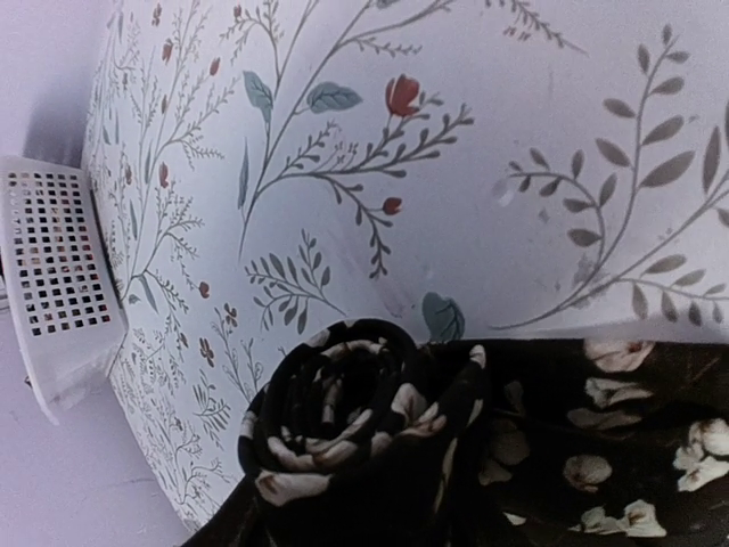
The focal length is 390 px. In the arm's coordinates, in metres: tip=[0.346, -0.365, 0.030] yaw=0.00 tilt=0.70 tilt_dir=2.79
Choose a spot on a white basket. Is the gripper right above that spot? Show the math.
White basket: at (70, 321)
Where the gripper would land: (418, 417)
Gap right in the picture ≈ -0.297 m
Gap up in the picture ≈ -0.030 m, ignoring height (the point only appears above the landing spot because of the viewpoint)
Picture right, in the arm's axes = (cos(yaw), sin(yaw)) = (cos(0.00), sin(0.00)) = (1.000, 0.000)
Picture up, in the arm's axes = (-sin(yaw), cos(yaw)) = (0.000, 1.000)
Move = gap right × picture right + gap up × picture up = -0.297 × (1.000, 0.000) + (-0.030) × (0.000, 1.000) = (-0.297, -0.030) m
New position = tip + move = (0.346, -0.365) + (-0.297, -0.030) = (0.049, -0.395) m
Length of the move = √((-0.297)² + (-0.030)²) = 0.299 m
Lined up (within 0.02 m)? 0.299 ≥ 0.02, so no
